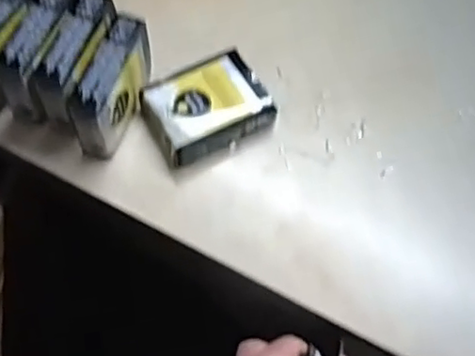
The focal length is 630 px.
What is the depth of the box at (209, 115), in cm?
40.7
